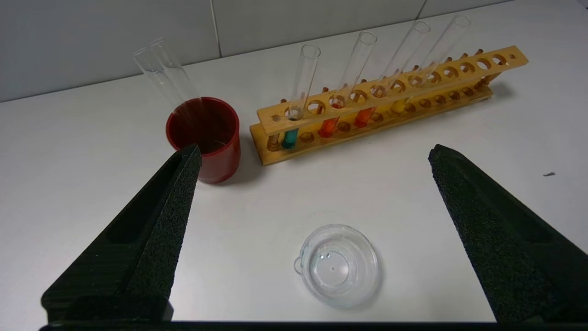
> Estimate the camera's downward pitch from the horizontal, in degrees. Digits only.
63
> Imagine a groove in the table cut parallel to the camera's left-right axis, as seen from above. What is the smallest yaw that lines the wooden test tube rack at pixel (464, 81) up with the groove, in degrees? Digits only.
22
